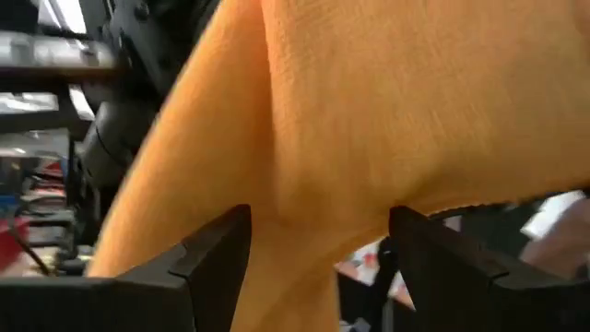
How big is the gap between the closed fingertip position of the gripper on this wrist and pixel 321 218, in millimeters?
2

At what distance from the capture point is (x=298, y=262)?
0.380 feet

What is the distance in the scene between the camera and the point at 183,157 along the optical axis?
9.4 centimetres

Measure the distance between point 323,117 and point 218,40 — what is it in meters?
0.041

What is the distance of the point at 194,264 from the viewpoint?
0.205 feet

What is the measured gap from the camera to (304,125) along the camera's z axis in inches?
3.89

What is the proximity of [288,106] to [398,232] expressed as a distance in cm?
5.5

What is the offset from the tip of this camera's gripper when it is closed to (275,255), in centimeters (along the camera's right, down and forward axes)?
(-1.9, 1.5, 0.7)

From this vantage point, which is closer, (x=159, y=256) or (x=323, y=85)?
(x=159, y=256)

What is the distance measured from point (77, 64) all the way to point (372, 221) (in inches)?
5.05

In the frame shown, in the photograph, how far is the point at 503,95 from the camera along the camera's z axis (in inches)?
3.87

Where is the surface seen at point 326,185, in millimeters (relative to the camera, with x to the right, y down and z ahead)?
(10, 6, 104)

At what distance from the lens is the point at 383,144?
10.1 centimetres

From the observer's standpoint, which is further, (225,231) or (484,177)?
(484,177)

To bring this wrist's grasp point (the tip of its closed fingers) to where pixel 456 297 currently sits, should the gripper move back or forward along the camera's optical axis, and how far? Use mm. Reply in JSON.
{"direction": "back", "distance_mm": 40}

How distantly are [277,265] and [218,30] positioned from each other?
0.279 ft

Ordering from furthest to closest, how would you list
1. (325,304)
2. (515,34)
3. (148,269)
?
(325,304) → (515,34) → (148,269)

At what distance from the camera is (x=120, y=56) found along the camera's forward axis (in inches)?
4.98

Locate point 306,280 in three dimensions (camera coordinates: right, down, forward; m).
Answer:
(0.004, 0.044, 0.117)

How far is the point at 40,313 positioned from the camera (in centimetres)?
3.4

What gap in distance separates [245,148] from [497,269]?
7.7cm

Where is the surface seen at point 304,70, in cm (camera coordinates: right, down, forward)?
(0.2, -3.1, 9.5)

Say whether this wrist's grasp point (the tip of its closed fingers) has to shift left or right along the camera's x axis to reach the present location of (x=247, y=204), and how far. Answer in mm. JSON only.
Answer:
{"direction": "left", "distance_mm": 28}

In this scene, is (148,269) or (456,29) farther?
(456,29)

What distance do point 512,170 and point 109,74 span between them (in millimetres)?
161

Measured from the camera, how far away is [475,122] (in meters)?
0.099

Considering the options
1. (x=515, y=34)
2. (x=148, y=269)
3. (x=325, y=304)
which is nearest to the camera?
(x=148, y=269)
